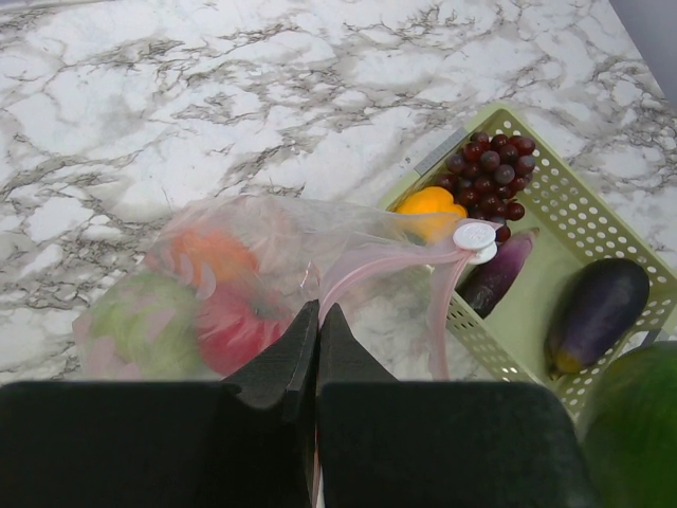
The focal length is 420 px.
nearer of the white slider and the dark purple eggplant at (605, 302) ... The white slider
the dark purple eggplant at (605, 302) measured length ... 0.145 metres
